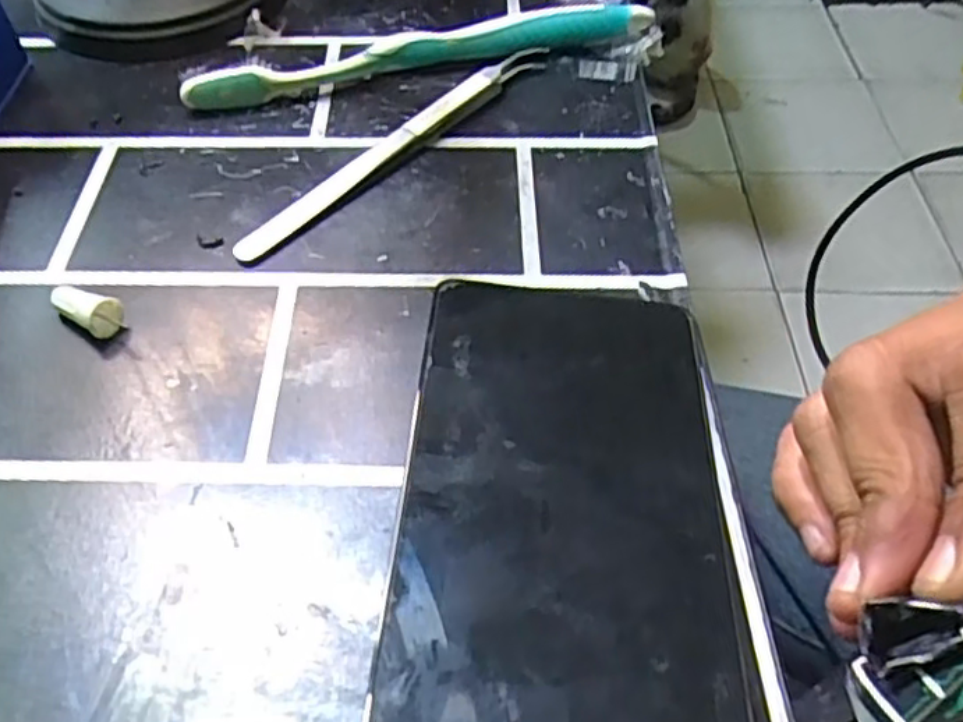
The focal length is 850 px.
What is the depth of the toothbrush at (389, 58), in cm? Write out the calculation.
Edges: (179, 95), (653, 13)
Real span across the view ≈ 18.7 cm
Apparent span = √((653 − 179)² + (95 − 13)²) = 481 px
Distance = focal length × real span ÷ apparent span = 850 × 18.7 ÷ 481 = 33.0 cm
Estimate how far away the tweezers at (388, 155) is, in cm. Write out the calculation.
Edges: (234, 258), (539, 50)
Real span across the view ≈ 13.1 cm
Apparent span = √((539 − 234)² + (258 − 50)²) = 369 px
Distance = focal length × real span ÷ apparent span = 850 × 13.1 ÷ 369 = 30.2 cm
